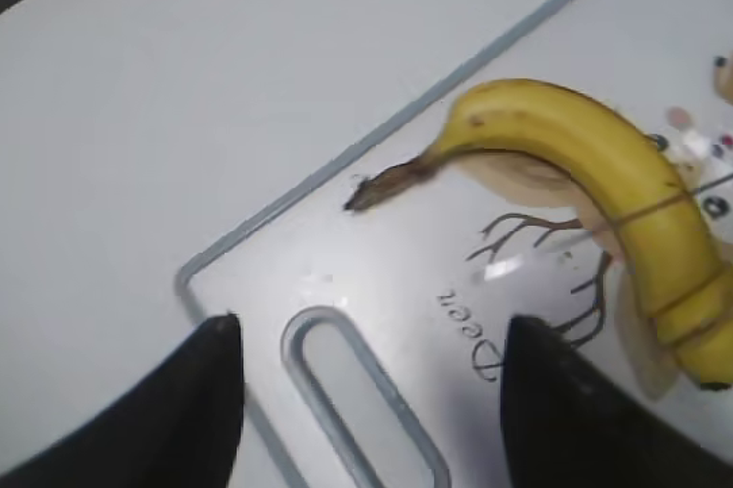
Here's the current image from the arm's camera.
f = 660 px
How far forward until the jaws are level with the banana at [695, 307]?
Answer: 13.6 cm
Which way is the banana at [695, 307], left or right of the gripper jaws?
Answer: Right
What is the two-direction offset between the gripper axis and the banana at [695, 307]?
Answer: 13.3 cm right and 6.7 cm down
